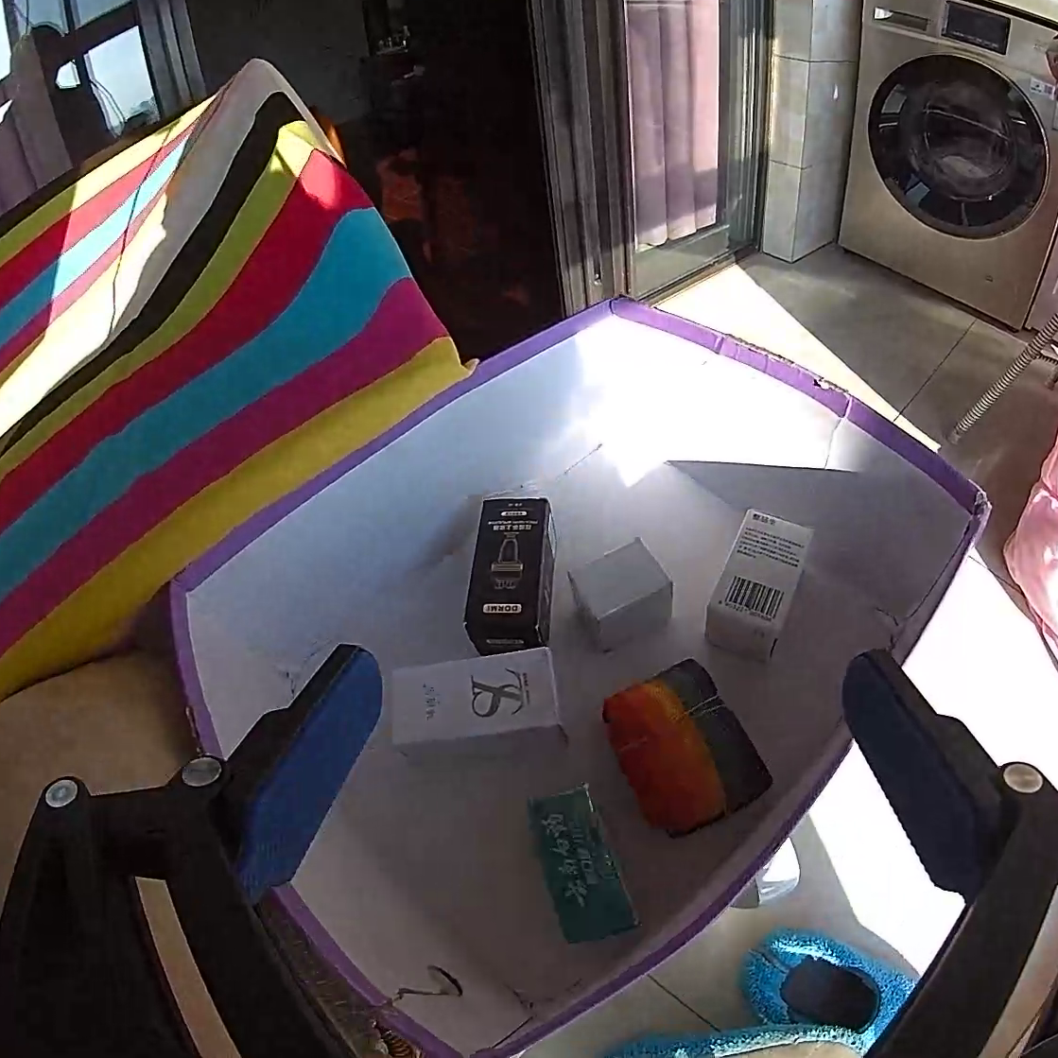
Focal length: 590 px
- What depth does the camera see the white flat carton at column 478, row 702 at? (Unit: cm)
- Somewhere near 25.6 centimetres.
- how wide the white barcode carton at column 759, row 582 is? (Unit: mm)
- About 40 millimetres across.
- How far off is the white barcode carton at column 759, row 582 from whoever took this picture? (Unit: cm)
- I'd say 28.7 centimetres.
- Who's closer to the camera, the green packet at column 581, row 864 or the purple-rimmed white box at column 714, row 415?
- The green packet is nearer the lens.
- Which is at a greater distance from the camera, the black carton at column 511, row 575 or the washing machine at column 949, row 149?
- The washing machine, I'd say.
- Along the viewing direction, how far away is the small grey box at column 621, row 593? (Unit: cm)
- 29.1 centimetres from the camera.
